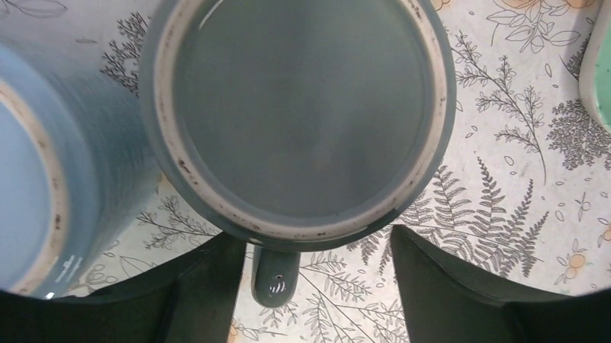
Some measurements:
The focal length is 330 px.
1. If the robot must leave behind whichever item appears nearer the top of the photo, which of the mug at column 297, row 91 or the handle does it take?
the handle
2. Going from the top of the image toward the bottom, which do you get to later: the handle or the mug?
the handle
